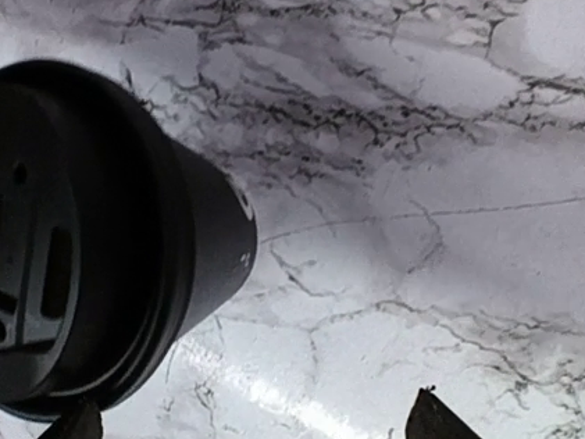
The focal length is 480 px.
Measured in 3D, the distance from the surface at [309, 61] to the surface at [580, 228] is 5.2 inches.
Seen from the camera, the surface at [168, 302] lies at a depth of 3.5 inches.
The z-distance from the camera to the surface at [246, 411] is 7.9 inches.
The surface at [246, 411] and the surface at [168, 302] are 5.2 inches apart.
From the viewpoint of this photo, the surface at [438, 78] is 7.2 inches away.
